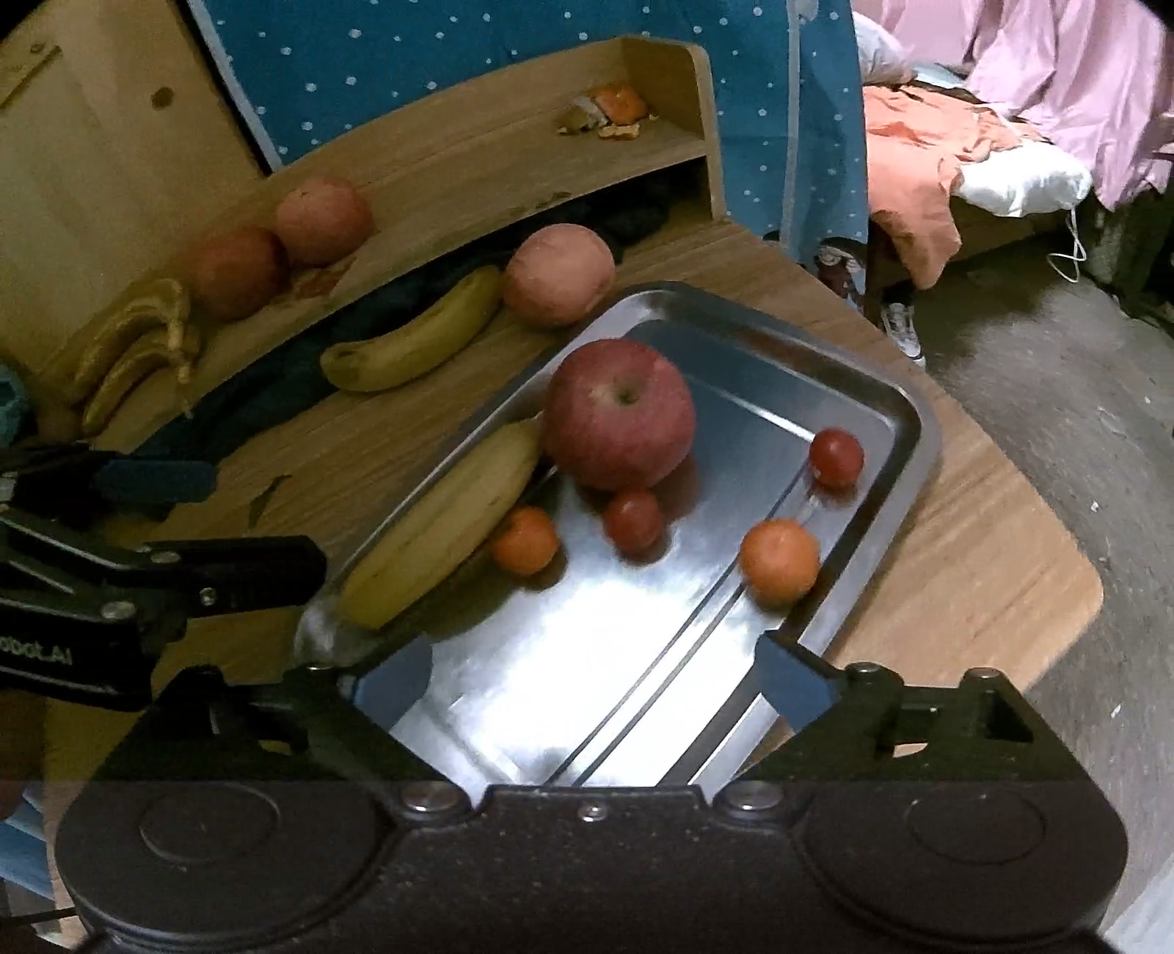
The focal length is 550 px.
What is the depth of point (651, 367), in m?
0.225
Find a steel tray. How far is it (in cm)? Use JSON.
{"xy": [910, 412], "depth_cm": 22.8}
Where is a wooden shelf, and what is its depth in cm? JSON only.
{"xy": [470, 169], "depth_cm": 35.0}
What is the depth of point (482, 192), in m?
0.325
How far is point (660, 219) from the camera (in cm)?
35.5
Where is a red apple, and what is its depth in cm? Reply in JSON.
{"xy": [621, 415], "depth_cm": 21.8}
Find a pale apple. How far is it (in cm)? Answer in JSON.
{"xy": [560, 276], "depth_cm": 28.2}
